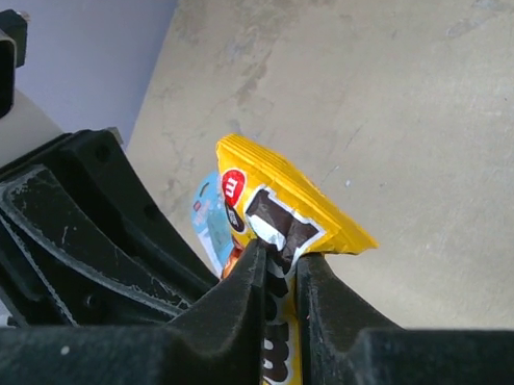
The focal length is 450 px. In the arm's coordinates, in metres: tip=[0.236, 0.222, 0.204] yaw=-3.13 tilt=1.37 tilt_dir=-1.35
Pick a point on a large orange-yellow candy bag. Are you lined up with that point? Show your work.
Large orange-yellow candy bag: pixel (280, 210)
Going straight down, the gripper lands at: (511, 308)
Gap right in the picture: about 0.010 m, after correcting for the viewing angle (in raw pixels, the point is left of the landing spot)
Gap up in the picture: about 0.007 m
Picture right, in the arm's axes = (cos(yaw), sin(yaw)) = (cos(-3.13), sin(-3.13)) = (-1.000, -0.012)
Picture up, in the arm's axes = (-sin(yaw), cos(yaw)) = (0.012, -1.000)
Move = gap right * picture right + gap up * picture up = 0.010 * (-1.000, -0.012) + 0.007 * (0.012, -1.000) = (-0.010, -0.007) m
Goal = tip + move = (0.236, 0.222) + (-0.010, -0.007) = (0.226, 0.215) m
Length of the move = sqrt((-0.010)^2 + (-0.007)^2) = 0.012 m
Lined up (within 0.02 m)? 0.012 < 0.02, so yes
